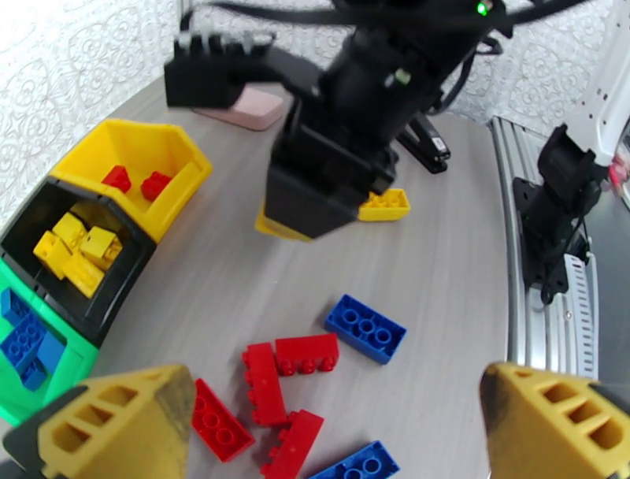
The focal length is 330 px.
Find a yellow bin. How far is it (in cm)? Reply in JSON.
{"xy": [145, 148], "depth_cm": 35.6}
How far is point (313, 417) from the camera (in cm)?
20.3
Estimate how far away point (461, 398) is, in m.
0.244
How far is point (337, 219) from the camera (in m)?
0.192
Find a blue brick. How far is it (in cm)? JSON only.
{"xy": [359, 326], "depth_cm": 26.4}
